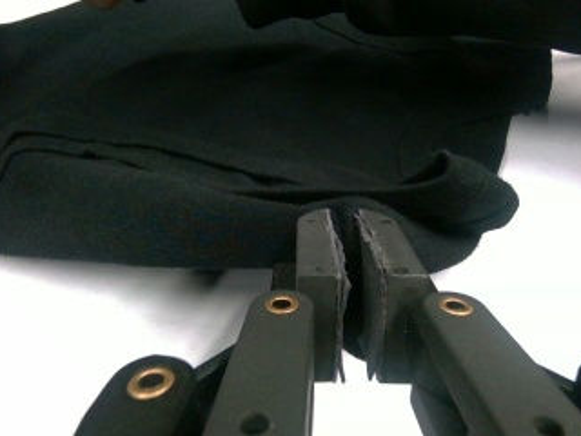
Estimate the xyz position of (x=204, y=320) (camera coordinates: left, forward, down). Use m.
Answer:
(0.034, 0.160, 0.041)

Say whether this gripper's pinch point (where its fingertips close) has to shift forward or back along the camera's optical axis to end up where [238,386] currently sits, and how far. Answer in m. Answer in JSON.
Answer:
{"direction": "back", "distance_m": 0.060}

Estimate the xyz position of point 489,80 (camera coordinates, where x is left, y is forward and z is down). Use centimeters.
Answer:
(-12.7, 24.6, -8.8)

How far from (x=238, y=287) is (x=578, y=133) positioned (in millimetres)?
219

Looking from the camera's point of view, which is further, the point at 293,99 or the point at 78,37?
the point at 78,37

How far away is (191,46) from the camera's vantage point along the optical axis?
27.4 centimetres

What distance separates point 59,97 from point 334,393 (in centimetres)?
22.1

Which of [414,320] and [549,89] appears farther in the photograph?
[549,89]

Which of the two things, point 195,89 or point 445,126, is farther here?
point 195,89

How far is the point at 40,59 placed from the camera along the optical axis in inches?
10.08

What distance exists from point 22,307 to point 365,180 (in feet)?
0.527

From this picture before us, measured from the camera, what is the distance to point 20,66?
250 millimetres

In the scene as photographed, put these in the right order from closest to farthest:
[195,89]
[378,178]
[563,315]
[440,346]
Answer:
[440,346] → [563,315] → [378,178] → [195,89]

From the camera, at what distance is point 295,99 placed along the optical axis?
0.244 meters

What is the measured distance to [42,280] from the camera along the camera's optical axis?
173mm

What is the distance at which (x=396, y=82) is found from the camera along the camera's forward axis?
252 mm

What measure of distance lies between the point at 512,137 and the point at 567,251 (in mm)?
81

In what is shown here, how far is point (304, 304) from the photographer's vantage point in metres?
0.073

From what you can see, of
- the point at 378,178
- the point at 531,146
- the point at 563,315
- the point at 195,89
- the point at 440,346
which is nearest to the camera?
the point at 440,346

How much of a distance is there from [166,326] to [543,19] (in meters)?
0.221

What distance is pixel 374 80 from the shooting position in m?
0.254

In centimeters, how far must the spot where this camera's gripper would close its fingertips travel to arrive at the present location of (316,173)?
9.2

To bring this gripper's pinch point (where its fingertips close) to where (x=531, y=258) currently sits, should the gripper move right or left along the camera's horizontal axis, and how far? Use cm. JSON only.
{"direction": "right", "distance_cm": 9.5}

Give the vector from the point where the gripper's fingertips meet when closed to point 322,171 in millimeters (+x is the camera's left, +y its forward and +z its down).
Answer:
(-1, 88, -31)

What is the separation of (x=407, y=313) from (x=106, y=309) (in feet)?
0.434

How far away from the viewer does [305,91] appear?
0.248 meters

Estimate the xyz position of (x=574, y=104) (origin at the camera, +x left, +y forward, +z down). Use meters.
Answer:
(-0.185, 0.246, -0.074)
